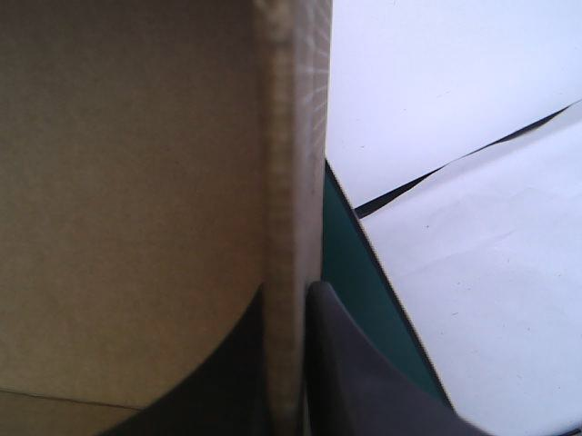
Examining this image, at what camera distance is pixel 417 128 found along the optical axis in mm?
316

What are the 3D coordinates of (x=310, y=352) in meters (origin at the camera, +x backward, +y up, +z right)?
(-0.099, -0.034, 0.005)

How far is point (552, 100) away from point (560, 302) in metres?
0.15

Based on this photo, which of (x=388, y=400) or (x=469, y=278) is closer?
(x=388, y=400)

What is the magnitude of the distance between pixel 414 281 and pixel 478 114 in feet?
0.42

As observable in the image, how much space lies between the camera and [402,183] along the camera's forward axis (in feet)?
1.06

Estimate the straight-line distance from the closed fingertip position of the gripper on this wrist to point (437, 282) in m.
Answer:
0.24

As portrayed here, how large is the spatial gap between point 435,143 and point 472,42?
0.232 ft

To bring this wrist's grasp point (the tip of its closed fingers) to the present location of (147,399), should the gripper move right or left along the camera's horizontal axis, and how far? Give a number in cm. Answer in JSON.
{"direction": "left", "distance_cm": 6.7}

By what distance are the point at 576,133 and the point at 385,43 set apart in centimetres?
15.0

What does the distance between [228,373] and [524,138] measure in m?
0.31

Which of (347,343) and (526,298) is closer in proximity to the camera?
(347,343)

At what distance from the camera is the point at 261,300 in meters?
0.10

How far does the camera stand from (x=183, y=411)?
64 millimetres

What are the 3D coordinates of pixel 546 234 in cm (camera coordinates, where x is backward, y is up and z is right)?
(-32.9, -2.8, 18.6)

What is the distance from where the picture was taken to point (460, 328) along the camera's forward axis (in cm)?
33.8

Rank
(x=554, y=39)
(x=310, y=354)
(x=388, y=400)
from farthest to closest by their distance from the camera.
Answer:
(x=554, y=39), (x=310, y=354), (x=388, y=400)

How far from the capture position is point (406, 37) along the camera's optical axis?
1.006 feet

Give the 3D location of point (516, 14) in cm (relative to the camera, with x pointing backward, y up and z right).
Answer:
(-29.9, 12.1, 15.0)

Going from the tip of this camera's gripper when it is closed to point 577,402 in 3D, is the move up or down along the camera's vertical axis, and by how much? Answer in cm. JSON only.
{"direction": "down", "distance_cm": 12.0}

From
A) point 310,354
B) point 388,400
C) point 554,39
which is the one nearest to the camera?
point 388,400

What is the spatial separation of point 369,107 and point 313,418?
0.25 metres

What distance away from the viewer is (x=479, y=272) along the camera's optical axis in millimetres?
335

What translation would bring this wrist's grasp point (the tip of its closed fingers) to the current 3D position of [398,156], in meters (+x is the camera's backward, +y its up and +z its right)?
(-0.198, 0.061, 0.076)

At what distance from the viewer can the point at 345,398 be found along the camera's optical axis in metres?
0.07

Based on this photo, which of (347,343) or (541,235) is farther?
(541,235)

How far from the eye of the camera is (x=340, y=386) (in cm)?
7.3
